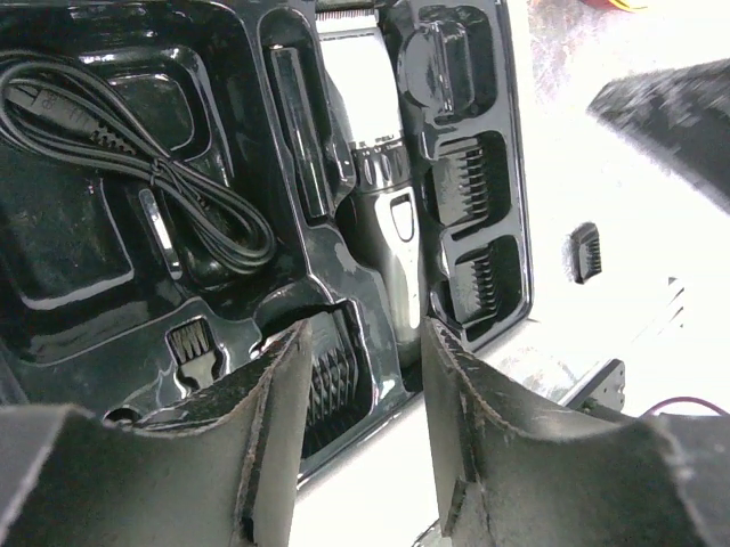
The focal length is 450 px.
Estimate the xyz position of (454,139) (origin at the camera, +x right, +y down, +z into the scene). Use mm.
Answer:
(44, -71, 234)

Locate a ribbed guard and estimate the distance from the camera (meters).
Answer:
[331,381], 0.203 meters

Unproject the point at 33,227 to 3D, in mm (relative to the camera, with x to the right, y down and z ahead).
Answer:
(-119, -17, 156)

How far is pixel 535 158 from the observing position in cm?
36.1

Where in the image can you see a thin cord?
[147, 160]

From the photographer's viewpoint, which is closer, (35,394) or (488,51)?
(35,394)

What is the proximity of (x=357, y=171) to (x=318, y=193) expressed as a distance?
24 millimetres

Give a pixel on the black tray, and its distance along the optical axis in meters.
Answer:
(69, 256), 0.164 meters

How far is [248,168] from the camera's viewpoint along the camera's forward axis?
0.602ft

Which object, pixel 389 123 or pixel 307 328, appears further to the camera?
pixel 389 123

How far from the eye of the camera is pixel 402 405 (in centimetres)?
22.7

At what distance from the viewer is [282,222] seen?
7.14 inches

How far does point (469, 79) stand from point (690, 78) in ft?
0.360

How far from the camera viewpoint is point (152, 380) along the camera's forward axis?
152 millimetres

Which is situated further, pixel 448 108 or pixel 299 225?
pixel 448 108

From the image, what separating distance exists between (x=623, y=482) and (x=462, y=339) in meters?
0.216

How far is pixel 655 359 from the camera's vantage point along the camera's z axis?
602 mm

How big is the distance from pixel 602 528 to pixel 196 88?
192mm

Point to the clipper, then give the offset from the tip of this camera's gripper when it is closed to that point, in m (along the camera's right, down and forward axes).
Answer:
[382,195], offset (0.007, -0.055, 0.056)

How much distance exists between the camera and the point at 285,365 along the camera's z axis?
105mm

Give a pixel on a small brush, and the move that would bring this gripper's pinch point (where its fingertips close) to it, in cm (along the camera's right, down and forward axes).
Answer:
(193, 347), offset (-6.2, 0.7, 1.0)

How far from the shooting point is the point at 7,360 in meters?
0.125
